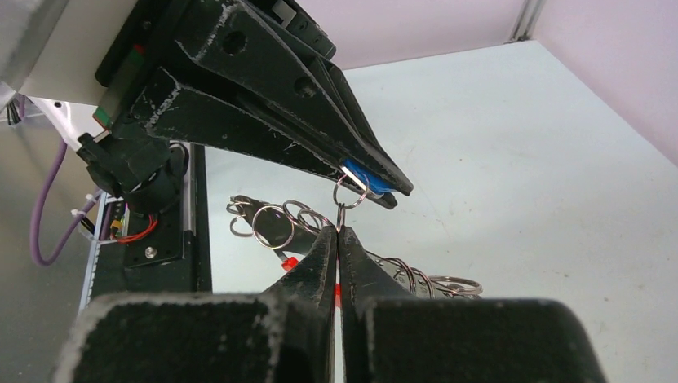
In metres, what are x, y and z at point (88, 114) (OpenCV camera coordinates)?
(-0.258, -0.079, 0.359)

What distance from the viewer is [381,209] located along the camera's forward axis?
49.2 centimetres

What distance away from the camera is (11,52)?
0.087m

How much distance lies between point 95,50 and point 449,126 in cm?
55.2

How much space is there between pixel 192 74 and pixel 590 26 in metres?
0.767

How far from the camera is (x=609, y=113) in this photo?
1.978 ft

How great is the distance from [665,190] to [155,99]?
2.178 feet

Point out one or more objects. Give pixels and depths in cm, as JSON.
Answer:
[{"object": "blue-headed key", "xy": [361, 178], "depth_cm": 15.9}]

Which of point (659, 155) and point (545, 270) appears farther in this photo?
point (659, 155)

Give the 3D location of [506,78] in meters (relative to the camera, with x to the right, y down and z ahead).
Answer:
(0.319, -0.215, 0.665)

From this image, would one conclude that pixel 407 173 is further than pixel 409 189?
Yes

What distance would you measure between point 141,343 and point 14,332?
52.6cm

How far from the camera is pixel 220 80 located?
11.8 centimetres

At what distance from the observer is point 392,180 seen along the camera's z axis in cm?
16.6

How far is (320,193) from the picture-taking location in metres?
0.509

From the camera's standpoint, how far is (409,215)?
486mm

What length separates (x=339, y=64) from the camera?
75.5 cm

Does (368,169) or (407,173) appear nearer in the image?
(368,169)
